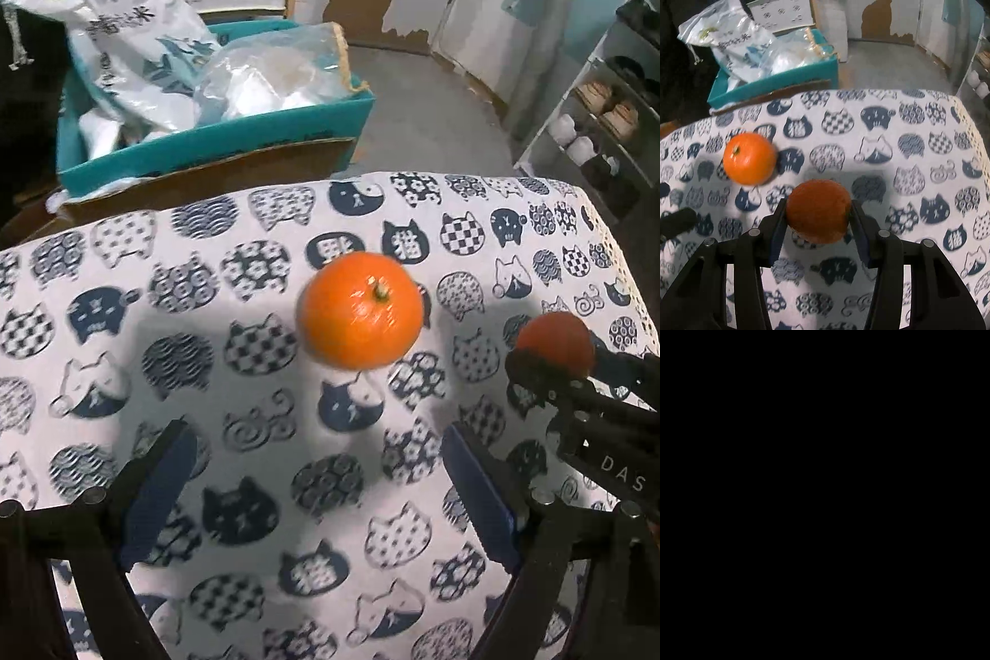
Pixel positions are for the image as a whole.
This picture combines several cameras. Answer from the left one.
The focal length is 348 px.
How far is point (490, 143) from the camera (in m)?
0.990
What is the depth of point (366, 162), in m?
0.808
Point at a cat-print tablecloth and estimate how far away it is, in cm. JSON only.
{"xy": [94, 343], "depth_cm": 16.8}
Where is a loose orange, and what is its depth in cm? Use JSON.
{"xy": [360, 310], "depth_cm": 16.0}
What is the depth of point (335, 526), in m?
0.167
